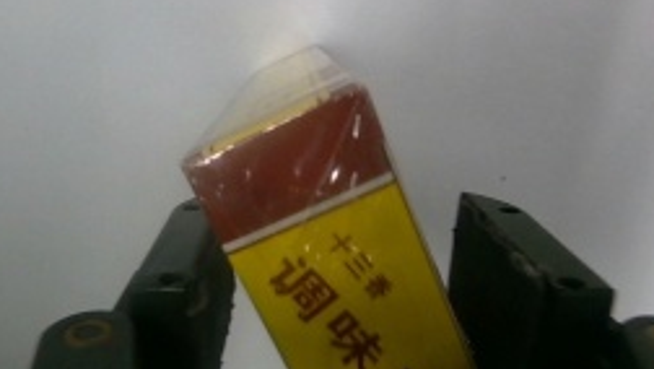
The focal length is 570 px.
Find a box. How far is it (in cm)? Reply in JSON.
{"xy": [289, 170], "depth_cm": 5.5}
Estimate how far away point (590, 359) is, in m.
0.07
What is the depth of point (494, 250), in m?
0.09
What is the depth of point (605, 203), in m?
0.20
